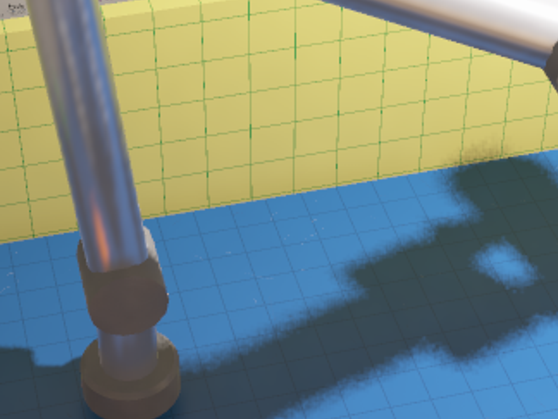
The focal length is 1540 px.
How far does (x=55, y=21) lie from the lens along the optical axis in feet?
3.154

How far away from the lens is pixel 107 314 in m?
1.123

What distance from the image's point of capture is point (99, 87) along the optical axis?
1.005 m

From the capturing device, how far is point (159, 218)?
1.384m

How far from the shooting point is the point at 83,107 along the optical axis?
39.71 inches

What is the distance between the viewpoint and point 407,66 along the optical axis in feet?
4.485

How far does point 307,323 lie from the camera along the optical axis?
4.217ft

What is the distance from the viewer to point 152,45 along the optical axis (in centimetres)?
128.1
